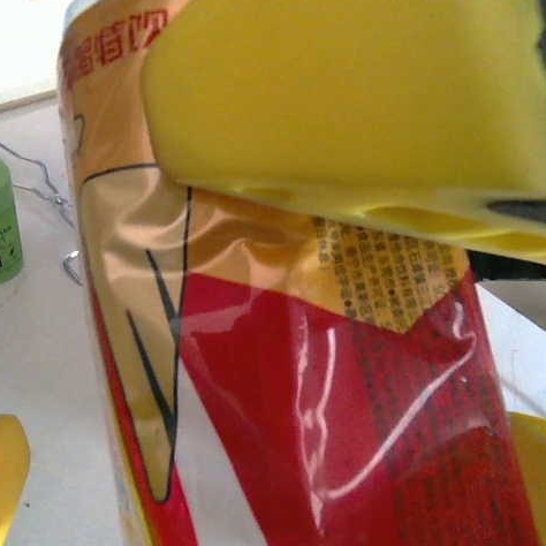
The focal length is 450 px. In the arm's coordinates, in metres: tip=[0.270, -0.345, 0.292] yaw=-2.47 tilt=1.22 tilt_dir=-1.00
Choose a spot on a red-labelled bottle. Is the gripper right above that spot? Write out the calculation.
Red-labelled bottle: pixel (335, 374)
Where the gripper would land: (251, 437)
Gap right in the image ≈ -0.003 m
Gap up in the image ≈ -0.012 m (measured parallel to the ground, though from here the point appears above the landing spot)
Image right, in the arm's axes = (cos(yaw), sin(yaw)) = (cos(-2.47), sin(-2.47)) = (-0.783, -0.622)
Image up, in the arm's axes = (-sin(yaw), cos(yaw)) = (0.622, -0.783)
Move = gap right * image right + gap up * image up = -0.003 * (-0.783, -0.622) + (-0.012) * (0.622, -0.783) = (-0.005, 0.011) m
Goal = tip + move = (0.270, -0.345) + (-0.005, 0.011) = (0.265, -0.334) m
Distance to move = sqrt((-0.005)^2 + 0.011^2) = 0.012 m
Lined up (within 0.02 m)? 0.012 < 0.02, so yes
